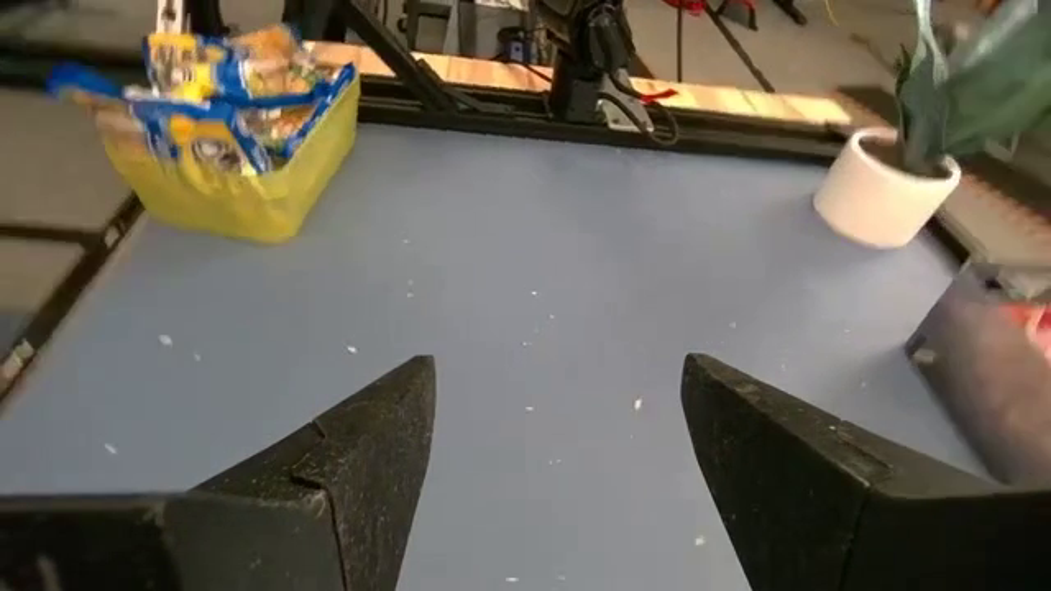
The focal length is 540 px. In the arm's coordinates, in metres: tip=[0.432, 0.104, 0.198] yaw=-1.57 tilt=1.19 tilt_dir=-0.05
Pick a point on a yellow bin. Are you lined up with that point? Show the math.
Yellow bin: at (247, 181)
Spot straight below the gripper: below the image
Gap right in the image ≈ -0.180 m
Gap up in the image ≈ 0.240 m
Image right, in the arm's axes = (cos(yaw), sin(yaw)) = (cos(-1.57), sin(-1.57)) = (0.001, -1.000)
Image up, in the arm's axes = (-sin(yaw), cos(yaw)) = (1.000, 0.001)
Move = gap right · image right + gap up · image up = -0.180 · (0.001, -1.000) + 0.240 · (1.000, 0.001) = (0.240, 0.180) m
Goal = tip + move = (0.432, 0.104) + (0.240, 0.180) = (0.672, 0.284) m
Distance to move = √(0.240² + 0.180²) = 0.300 m
Lined up (within 0.02 m)? 0.300 ≥ 0.02, so no
